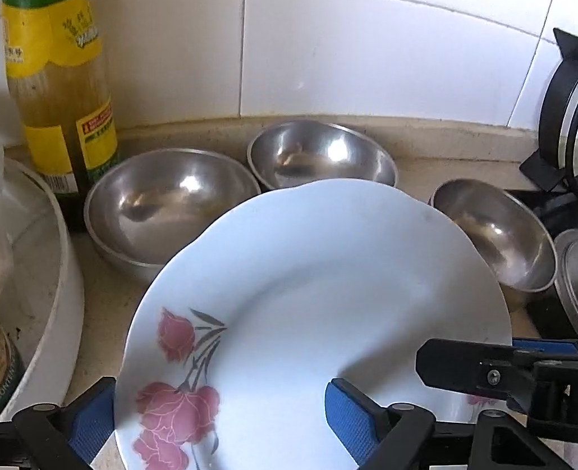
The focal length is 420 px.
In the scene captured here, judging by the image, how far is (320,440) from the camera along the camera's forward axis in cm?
14.2

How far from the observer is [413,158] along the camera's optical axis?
433 millimetres

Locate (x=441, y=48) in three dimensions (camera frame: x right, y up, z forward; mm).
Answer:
(145, 175, 350)

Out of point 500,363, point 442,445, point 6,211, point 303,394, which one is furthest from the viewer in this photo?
point 6,211

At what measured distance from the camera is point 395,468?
0.230 ft

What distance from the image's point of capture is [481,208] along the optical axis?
0.312 metres

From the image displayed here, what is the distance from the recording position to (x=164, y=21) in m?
0.277

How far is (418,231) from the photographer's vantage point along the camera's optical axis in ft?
0.482

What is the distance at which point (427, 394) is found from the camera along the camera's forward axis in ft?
0.508

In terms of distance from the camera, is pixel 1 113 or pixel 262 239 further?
pixel 1 113

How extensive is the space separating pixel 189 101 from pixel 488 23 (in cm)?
28.9

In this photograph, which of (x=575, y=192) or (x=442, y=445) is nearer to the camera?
(x=442, y=445)

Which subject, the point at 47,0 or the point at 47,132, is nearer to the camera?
the point at 47,0

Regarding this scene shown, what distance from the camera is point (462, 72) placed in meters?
0.375

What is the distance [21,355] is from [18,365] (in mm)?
26

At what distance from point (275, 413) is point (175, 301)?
0.176 feet

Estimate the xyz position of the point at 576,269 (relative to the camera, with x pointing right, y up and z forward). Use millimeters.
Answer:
(276, -22, 336)

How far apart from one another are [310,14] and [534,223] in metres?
0.235

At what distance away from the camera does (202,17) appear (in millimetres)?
283

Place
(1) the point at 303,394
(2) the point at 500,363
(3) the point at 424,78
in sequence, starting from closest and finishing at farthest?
(2) the point at 500,363, (1) the point at 303,394, (3) the point at 424,78

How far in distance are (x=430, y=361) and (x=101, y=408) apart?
4.64 inches

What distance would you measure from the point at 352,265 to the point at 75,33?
19.3 centimetres

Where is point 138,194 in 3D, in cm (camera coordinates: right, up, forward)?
(-10.2, 2.9, 28.0)
